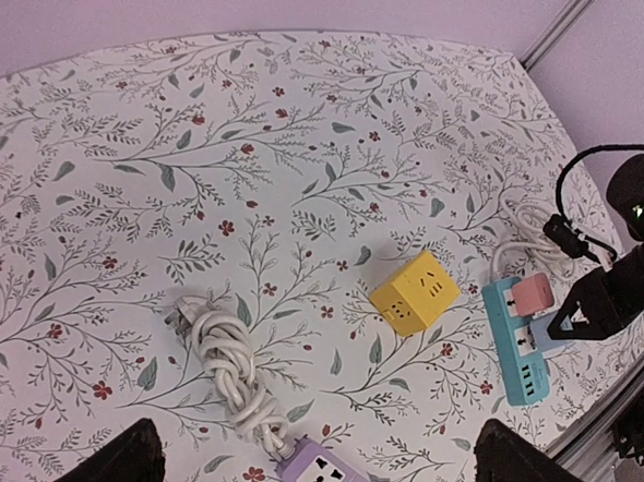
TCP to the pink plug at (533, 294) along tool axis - 266 mm
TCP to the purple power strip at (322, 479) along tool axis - 118 mm
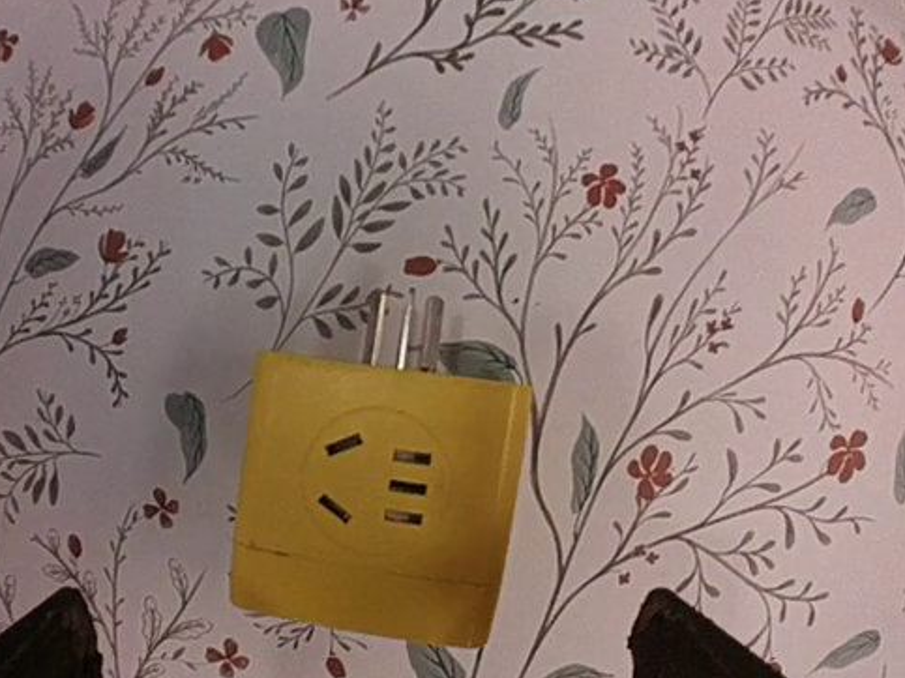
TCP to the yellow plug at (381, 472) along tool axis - 39 mm
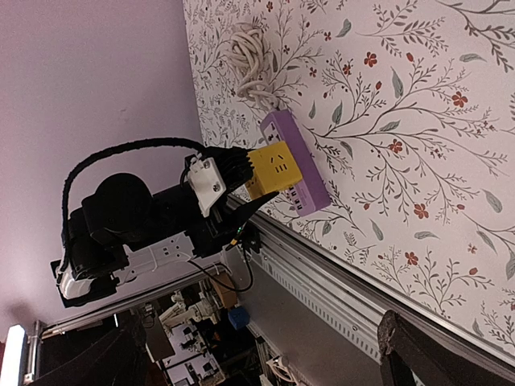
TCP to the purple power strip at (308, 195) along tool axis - 276 mm
